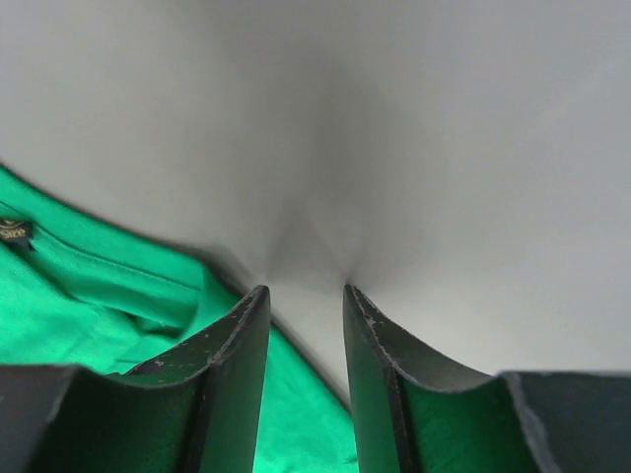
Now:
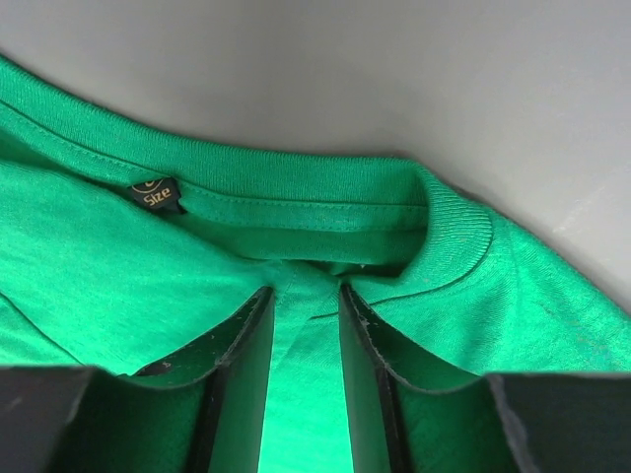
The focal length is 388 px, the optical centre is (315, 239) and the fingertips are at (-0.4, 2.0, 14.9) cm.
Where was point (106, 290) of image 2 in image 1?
out of view
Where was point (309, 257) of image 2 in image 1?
[125, 309]
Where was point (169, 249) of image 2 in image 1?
[9, 276]
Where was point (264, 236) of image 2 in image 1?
[94, 285]
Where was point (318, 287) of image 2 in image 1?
[128, 334]
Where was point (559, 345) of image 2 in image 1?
[299, 416]
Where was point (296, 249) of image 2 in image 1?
[116, 301]
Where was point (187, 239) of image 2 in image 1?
[28, 272]
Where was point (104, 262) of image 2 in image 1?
out of view
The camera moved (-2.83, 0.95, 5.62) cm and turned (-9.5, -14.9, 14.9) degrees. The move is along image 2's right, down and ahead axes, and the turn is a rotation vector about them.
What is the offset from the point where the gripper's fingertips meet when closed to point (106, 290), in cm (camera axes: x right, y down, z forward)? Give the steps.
Match in image 1: out of view, so can't triangulate
Depth ~ 16.8 cm
Right of the camera = (x - centre x) * depth / focal length = (106 - 315) * 16.8 / 388 = -9.0 cm
Down from the camera = (y - centre y) * depth / focal length = (290 - 239) * 16.8 / 388 = 2.2 cm
Offset = (right, down, depth) - fingertips = (-9.0, 2.2, 16.8) - (-0.4, 2.0, 14.9) = (-8.6, 0.2, 1.9) cm
Between the fingers? no
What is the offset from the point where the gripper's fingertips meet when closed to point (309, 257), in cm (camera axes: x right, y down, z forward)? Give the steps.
Match in image 1: (125, 309)
Lens distortion: small
Corrected for the turn = (125, 309) rotated by (9.5, 14.9, -14.9) degrees = (254, 271)
Shift in x = 254 - 309 = -55 px
Pixels from centre = 254 - 315 = -61 px
Depth = (focal length * move right - pixels from centre * move ahead) / shift = (388 * (-2.83) - (-61) * 5.62) / (-55) = (-1098.04 - (-342.82)) / (-55) = -755.22 / (-55) = 13.7 cm
Right of the camera = (x - centre x) * depth / focal length = (309 - 315) * 13.7 / 388 = -0.2 cm
Down from the camera = (y - centre y) * depth / focal length = (257 - 239) * 13.7 / 388 = 0.6 cm
Offset = (right, down, depth) - fingertips = (-0.2, 0.6, 13.7) - (-0.4, 2.0, 14.9) = (0.2, -1.4, -1.2) cm
Between the fingers? maybe
